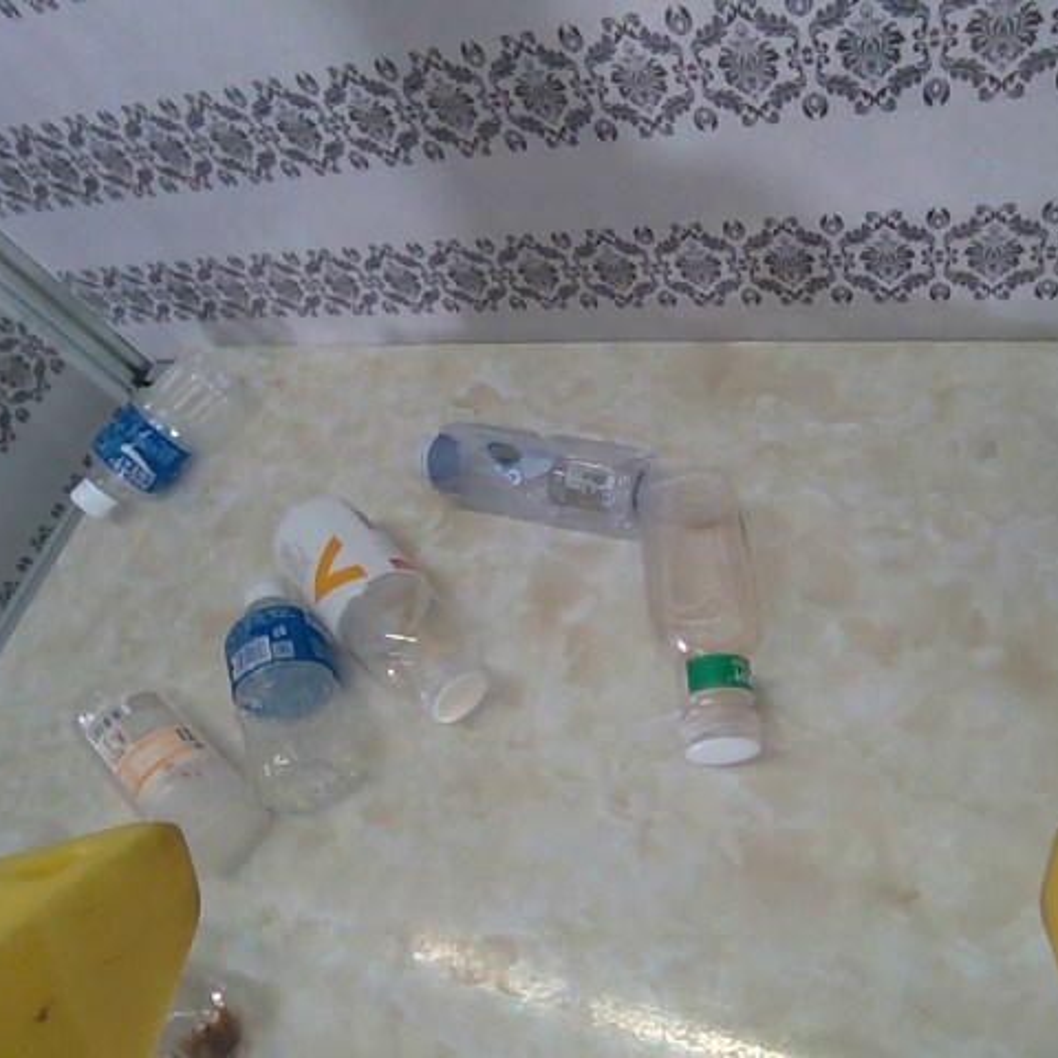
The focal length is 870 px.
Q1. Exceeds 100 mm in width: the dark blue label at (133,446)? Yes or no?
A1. No

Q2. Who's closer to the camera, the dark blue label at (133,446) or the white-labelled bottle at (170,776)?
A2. The white-labelled bottle

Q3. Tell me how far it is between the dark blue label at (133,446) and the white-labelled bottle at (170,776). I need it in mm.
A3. 310 mm

